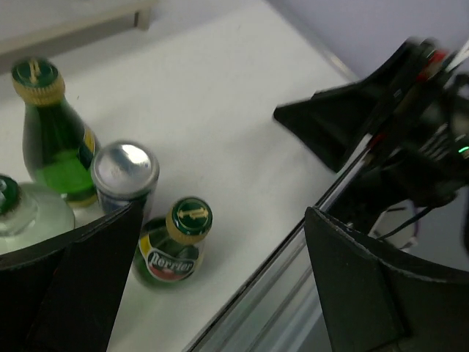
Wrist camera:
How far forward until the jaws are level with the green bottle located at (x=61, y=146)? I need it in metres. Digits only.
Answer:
0.078
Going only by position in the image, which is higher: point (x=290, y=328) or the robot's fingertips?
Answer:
The robot's fingertips
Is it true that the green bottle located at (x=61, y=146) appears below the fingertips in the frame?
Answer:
No
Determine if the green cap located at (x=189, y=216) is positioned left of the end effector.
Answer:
Yes
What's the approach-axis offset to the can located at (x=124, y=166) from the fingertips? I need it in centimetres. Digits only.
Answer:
6.6
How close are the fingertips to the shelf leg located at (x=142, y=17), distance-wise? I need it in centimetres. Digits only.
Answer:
43.1
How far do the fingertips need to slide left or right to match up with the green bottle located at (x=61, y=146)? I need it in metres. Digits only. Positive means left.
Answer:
+0.131
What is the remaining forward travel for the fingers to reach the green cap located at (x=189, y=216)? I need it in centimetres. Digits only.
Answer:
1.1
